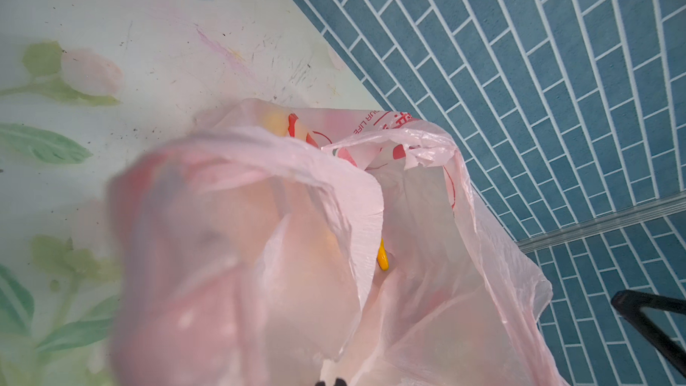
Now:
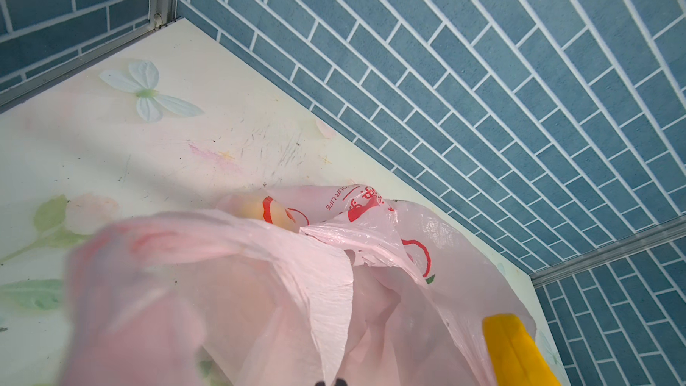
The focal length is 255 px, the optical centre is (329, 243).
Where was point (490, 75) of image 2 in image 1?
[509, 30]
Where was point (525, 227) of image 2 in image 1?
[505, 199]
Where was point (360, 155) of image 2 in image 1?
[368, 97]
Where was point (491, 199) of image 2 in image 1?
[482, 167]
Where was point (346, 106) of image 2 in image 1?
[360, 38]
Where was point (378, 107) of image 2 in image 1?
[393, 46]
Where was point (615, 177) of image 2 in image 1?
[594, 160]
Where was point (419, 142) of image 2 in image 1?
[426, 94]
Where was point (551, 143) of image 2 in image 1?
[547, 116]
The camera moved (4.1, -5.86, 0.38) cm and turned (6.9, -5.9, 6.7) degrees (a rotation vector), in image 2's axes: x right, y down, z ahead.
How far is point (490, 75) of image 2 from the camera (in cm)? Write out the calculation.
Match in image 1: (509, 30)
Lens distortion: small, but non-square pixels can throw off triangulation
Depth by eye ~ 48.9 cm
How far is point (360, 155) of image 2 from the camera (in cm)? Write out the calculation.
Match in image 1: (368, 97)
Lens distortion: small, but non-square pixels can throw off triangulation
Depth by eye ~ 59.1 cm
